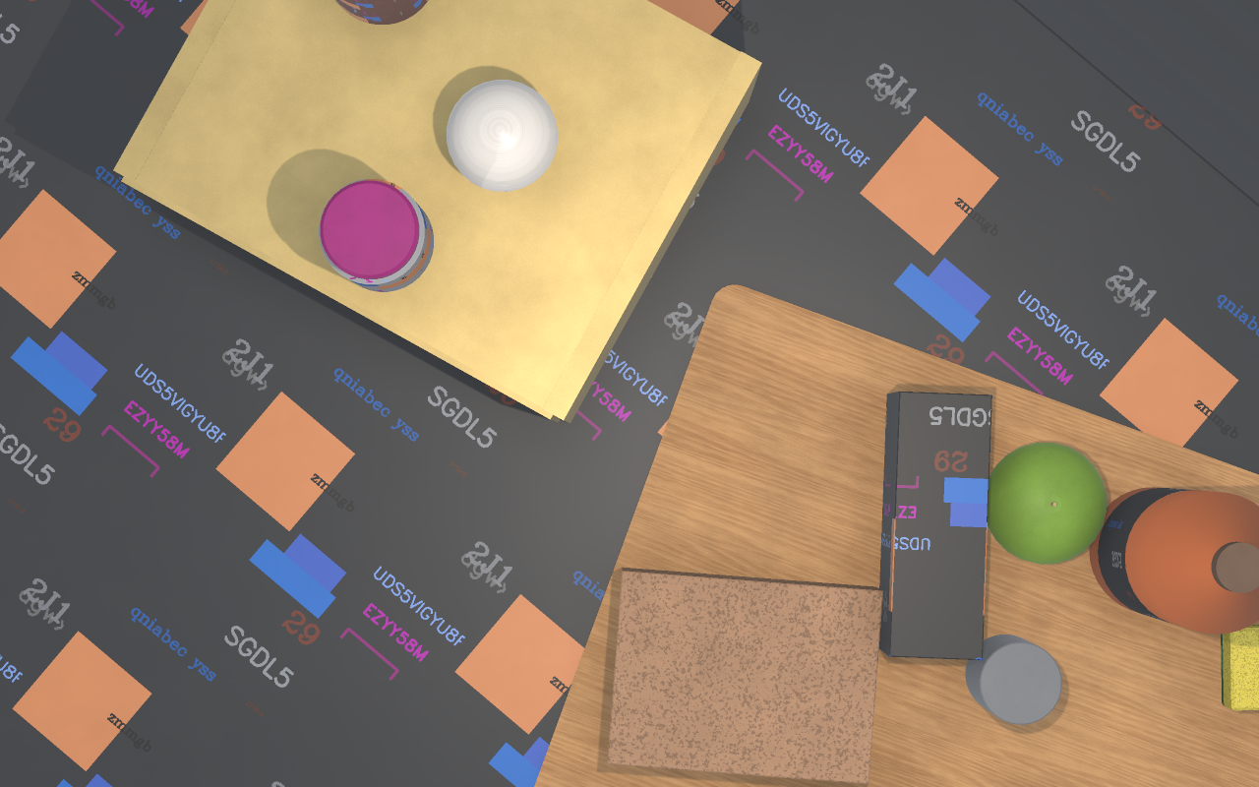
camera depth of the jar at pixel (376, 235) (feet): 5.9
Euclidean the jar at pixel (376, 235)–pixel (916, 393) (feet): 1.4
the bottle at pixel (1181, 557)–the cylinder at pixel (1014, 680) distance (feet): 0.7
